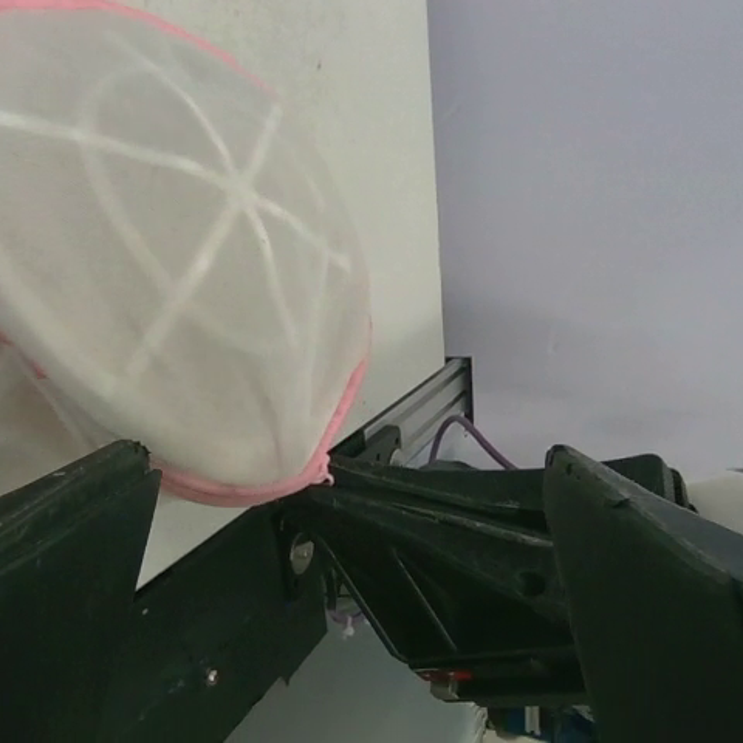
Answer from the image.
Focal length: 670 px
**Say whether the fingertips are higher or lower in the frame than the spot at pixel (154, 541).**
The fingertips are higher in the frame.

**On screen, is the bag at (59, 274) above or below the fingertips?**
In the picture, the bag at (59, 274) is above the fingertips.

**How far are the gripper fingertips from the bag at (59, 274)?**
Distance from the claw tips to the bag at (59, 274) is estimated at 7.8 centimetres.

